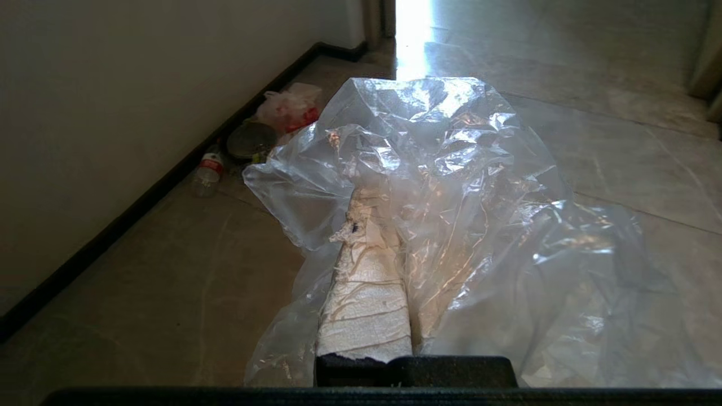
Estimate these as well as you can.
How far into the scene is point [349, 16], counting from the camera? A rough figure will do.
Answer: 135 centimeters.
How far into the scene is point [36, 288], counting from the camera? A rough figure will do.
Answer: 85 centimeters.
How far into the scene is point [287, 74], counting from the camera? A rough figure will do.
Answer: 139 centimeters.
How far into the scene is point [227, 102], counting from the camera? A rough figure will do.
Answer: 118 centimeters.
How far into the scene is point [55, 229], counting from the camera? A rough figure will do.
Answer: 85 centimeters.
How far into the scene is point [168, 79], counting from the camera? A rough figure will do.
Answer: 97 centimeters.
